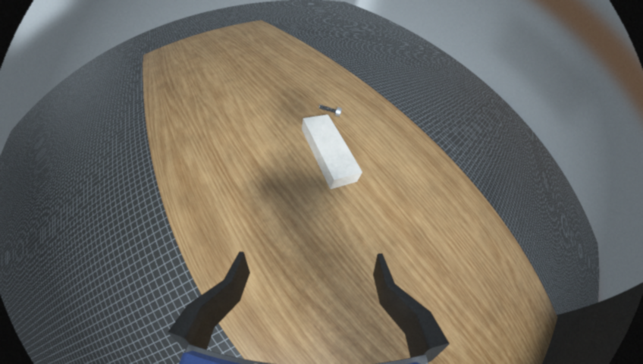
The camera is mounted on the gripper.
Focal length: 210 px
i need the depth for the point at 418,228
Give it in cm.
36.1 cm
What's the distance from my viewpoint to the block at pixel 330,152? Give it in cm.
38.0 cm
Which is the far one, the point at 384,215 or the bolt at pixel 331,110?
the bolt at pixel 331,110
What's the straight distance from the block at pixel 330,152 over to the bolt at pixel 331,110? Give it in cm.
14.6 cm
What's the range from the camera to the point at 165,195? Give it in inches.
12.2 in
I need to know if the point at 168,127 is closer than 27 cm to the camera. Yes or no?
no
